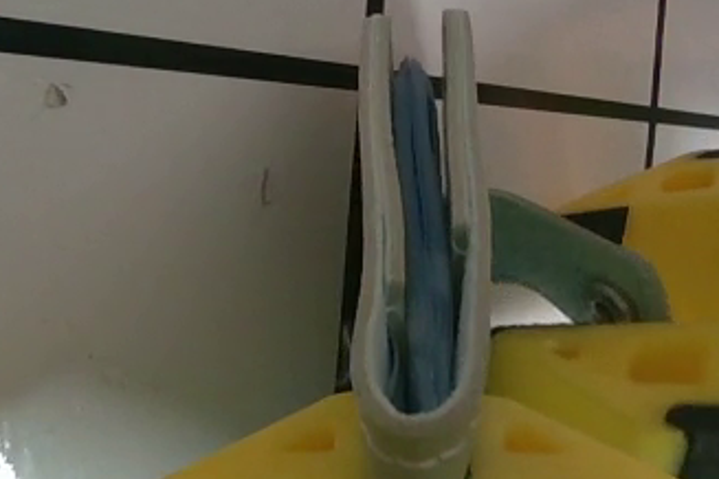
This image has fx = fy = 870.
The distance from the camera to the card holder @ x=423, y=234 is 3.4 inches.
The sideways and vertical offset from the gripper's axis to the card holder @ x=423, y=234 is 0.0 inches right and 1.0 inches up.
